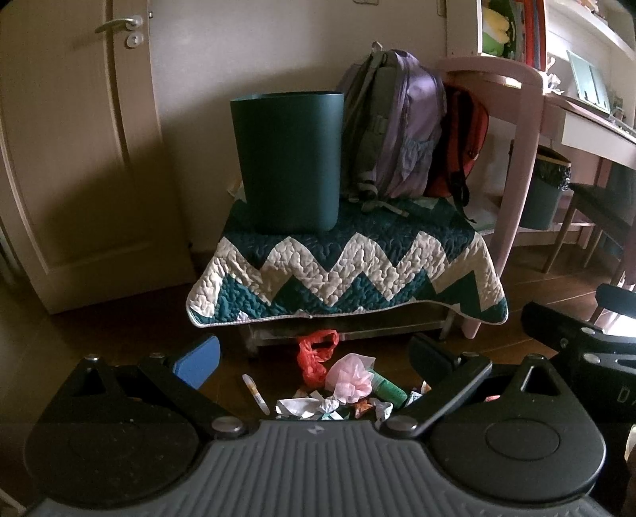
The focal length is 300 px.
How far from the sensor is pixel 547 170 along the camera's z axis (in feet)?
2.494

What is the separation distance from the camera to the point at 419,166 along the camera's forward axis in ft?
2.316

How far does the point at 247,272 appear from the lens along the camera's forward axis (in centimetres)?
61.4

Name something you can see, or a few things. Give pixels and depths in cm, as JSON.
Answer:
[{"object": "low worktop", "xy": [350, 330], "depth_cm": 77.4}, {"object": "white pen", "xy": [254, 391], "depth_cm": 72.4}, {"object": "red bag", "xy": [313, 353], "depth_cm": 78.2}, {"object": "quilt", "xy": [346, 262], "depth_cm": 61.0}, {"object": "purple backpack", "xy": [393, 123], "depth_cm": 63.3}, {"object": "dark green bin", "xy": [287, 158], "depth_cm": 53.1}]

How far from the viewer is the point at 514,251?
123.4cm

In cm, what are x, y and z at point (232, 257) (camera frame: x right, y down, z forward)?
(-16.5, -1.4, 59.4)

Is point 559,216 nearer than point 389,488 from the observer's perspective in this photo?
No

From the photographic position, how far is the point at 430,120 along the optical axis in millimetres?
658

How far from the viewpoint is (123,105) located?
0.686 metres

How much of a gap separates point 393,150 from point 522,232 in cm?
102.6

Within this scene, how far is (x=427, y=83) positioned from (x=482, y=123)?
0.189 metres

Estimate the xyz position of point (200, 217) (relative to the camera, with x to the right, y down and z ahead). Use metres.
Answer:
(-0.429, -0.174, 1.071)

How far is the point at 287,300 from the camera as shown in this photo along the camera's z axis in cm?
66.6

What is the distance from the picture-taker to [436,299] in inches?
28.76

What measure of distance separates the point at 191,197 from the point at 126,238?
28.9 cm

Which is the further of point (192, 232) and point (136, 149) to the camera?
point (192, 232)

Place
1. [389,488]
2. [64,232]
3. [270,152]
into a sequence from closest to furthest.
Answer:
1. [389,488]
2. [270,152]
3. [64,232]

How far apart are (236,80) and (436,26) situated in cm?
70.7
